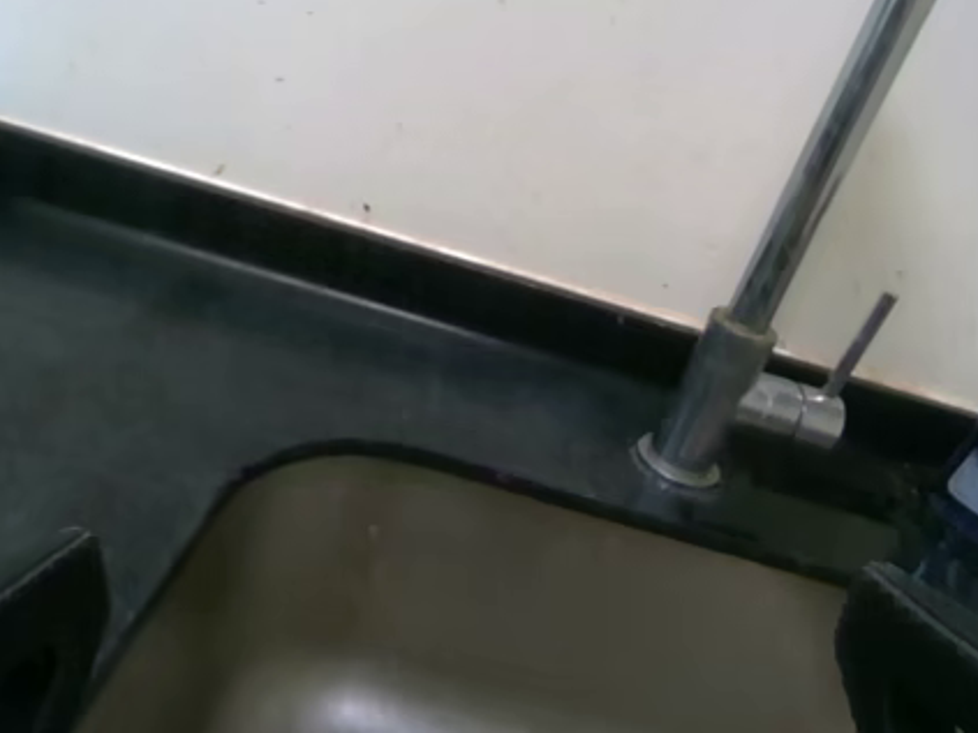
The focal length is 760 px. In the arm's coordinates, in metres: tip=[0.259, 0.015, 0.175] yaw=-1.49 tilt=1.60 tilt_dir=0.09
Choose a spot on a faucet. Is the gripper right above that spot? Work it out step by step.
Faucet: pixel (824, 200)
Where the gripper would land: below the image
Gap right in the image ≈ 0.177 m
Gap up in the image ≈ 0.299 m
Image right, in the arm's axes = (cos(yaw), sin(yaw)) = (cos(-1.49), sin(-1.49)) = (0.081, -0.997)
Image up, in the arm's axes = (-sin(yaw), cos(yaw)) = (0.997, 0.081)
Move = gap right × image right + gap up × image up = 0.177 × (0.081, -0.997) + 0.299 × (0.997, 0.081) = (0.312, -0.152) m
Goal = tip + move = (0.259, 0.015) + (0.312, -0.152) = (0.571, -0.137) m
Distance to move = √(0.312² + (-0.152)²) = 0.347 m
Lined up (within 0.02 m)? 0.347 ≥ 0.02, so no
